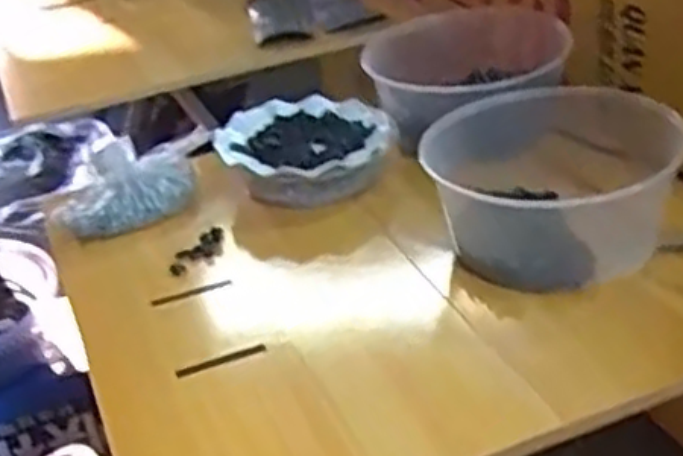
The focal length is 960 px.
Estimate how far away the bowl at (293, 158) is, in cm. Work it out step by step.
Opposite edges: (215, 153), (395, 131)
Real size ≈ 19.7 cm
Size in pixels = √((395 - 215)² + (153 - 131)²) = 181 px
Depth = focal length × real size / size in pixels = 960 × 19.7 / 181 = 104.5 cm
